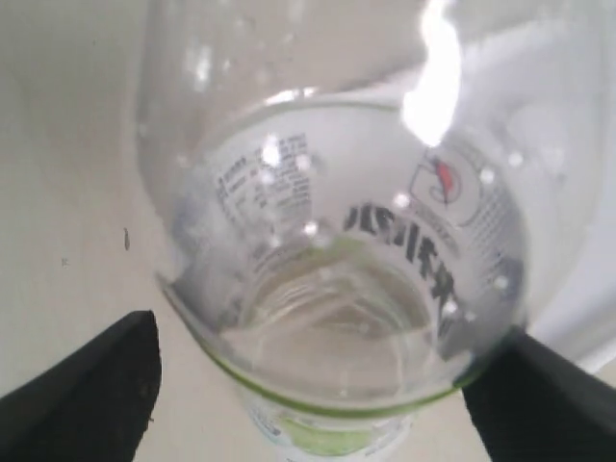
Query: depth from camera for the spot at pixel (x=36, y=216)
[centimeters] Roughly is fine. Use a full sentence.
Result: Seen from the camera, the spot at pixel (x=36, y=216) lies at a depth of 28 cm.
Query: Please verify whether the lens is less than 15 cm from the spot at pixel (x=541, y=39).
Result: No.
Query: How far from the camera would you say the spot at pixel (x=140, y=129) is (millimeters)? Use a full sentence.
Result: From the lens, the spot at pixel (x=140, y=129) is about 312 mm away.
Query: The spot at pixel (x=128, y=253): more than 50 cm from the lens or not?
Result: No.
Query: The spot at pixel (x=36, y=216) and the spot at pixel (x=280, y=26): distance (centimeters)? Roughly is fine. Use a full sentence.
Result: The real-world distance between the spot at pixel (x=36, y=216) and the spot at pixel (x=280, y=26) is approximately 22 cm.
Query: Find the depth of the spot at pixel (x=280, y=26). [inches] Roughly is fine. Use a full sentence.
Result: The spot at pixel (x=280, y=26) is at a depth of 14 in.
